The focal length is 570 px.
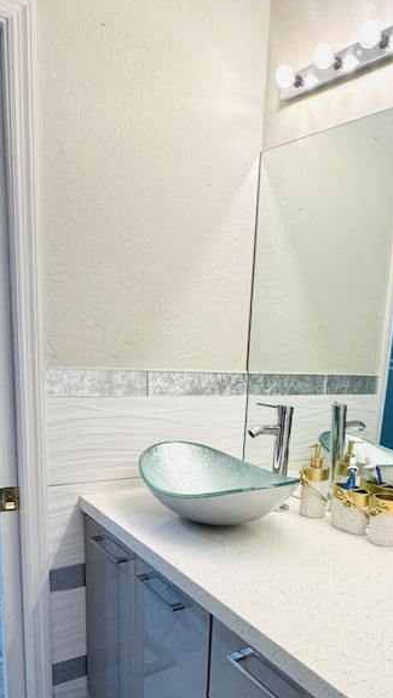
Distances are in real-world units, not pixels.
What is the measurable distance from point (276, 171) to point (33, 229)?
2.43 feet

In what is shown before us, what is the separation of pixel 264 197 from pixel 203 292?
349mm

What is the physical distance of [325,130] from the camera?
5.48 ft

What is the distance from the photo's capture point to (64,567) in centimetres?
157

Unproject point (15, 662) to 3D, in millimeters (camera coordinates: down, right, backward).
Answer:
(887, -518, -1536)

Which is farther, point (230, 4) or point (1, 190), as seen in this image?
point (230, 4)

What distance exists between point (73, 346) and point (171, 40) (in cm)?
82

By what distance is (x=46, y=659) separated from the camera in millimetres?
1540

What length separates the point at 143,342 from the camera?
1663 mm

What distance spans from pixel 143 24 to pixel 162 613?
56.4 inches

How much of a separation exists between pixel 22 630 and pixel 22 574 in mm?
172

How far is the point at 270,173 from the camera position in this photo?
6.04 ft

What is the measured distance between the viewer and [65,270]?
61.3 inches

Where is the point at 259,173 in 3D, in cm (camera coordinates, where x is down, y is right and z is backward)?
(-50, 20, -186)

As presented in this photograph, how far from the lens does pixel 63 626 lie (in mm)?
1577

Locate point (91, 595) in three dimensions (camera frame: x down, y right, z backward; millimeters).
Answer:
(706, -303, -1564)

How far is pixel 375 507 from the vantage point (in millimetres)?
1277

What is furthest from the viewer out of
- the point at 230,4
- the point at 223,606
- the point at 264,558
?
the point at 230,4

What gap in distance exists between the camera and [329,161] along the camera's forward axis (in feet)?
5.51

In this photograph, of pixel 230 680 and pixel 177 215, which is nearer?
pixel 230 680

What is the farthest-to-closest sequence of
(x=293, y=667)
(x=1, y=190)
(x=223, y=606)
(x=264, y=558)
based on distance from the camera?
(x=1, y=190)
(x=264, y=558)
(x=223, y=606)
(x=293, y=667)

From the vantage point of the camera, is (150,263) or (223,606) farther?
(150,263)

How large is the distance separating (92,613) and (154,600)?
1.46 feet
